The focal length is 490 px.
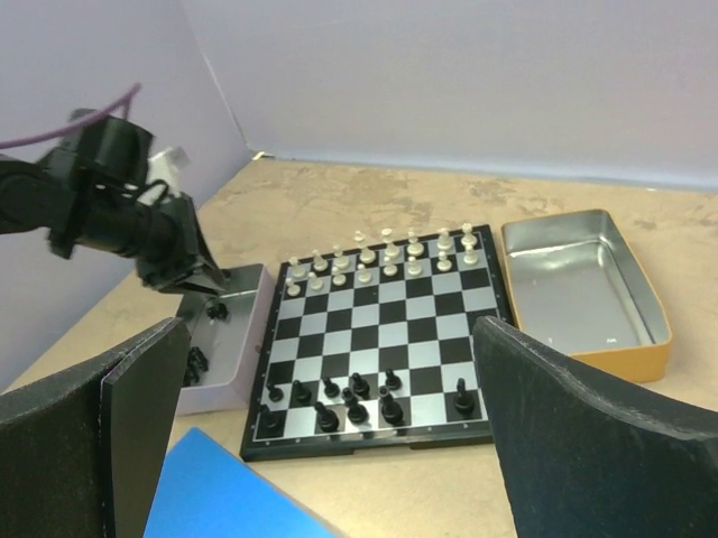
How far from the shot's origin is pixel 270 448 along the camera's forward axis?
0.465m

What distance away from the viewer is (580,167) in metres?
0.668

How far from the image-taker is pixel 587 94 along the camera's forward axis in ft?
1.975

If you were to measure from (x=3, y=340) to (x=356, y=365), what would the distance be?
1.783 feet

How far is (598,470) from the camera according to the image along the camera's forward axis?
81 millimetres

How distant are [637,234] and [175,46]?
771 mm

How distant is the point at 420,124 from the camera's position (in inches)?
29.67

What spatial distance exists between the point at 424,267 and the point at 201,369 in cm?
29.9

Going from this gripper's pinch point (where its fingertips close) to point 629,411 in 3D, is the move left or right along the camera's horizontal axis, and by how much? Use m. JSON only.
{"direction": "right", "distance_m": 0.052}

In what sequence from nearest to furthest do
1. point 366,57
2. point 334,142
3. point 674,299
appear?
1. point 674,299
2. point 366,57
3. point 334,142

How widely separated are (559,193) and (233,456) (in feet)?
1.677

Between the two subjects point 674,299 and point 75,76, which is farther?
point 75,76

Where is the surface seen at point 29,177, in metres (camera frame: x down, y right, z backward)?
(-0.071, -0.255, -0.363)

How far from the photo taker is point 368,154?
0.850 m

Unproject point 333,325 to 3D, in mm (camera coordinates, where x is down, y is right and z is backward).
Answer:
(65, -30, -561)

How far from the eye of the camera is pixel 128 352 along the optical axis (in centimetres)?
10.7

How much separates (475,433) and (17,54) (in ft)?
2.437

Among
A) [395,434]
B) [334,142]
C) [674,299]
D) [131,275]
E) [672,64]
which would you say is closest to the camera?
[395,434]

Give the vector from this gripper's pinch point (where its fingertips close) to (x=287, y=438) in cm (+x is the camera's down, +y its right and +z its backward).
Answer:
(14.8, -6.0, -31.9)

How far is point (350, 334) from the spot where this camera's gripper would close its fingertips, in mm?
399

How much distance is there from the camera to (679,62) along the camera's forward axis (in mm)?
532

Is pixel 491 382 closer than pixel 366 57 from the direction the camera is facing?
Yes

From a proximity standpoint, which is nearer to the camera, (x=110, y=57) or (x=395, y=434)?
(x=395, y=434)

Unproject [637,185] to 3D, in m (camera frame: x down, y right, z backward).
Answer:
(-0.106, 0.355, -0.637)

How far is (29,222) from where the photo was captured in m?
0.370

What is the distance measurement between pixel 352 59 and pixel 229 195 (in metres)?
0.334

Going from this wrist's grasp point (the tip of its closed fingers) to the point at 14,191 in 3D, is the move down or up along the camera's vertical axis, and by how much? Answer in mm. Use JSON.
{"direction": "up", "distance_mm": 77}
